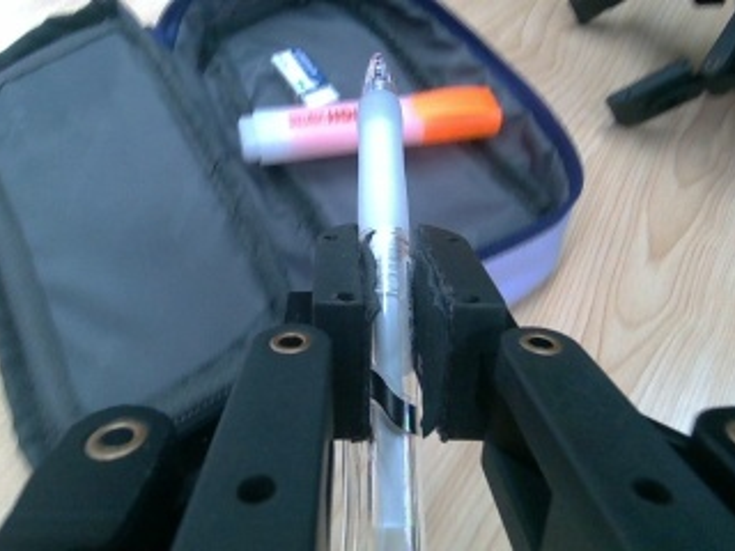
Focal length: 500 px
[request] Is the open dark pencil case near (99,216) nearer to the camera than the orange highlighter near (453,115), or the other way round?
[reply] the open dark pencil case
[request] Depth estimate for the small white eraser near (302,72), please.
[reply] 254 mm
[request] Could you estimate how far the spot at pixel (184,154) is from the camera?
[reply] 200 mm
[request] Could you estimate how far the spot at pixel (494,526) is from the camera?
[reply] 171 mm
[request] Who is nearer to the camera, the spot at pixel (566,352) or the spot at pixel (635,249)?
[reply] the spot at pixel (566,352)
[request] How far from the camera would you say the spot at pixel (485,508) is?
[reply] 174 mm
[request] Tell me the distance from the viewpoint to the spot at pixel (258,299).
[reply] 171 mm
[request] Report the depth value at the spot at pixel (451,159).
[reply] 242 mm
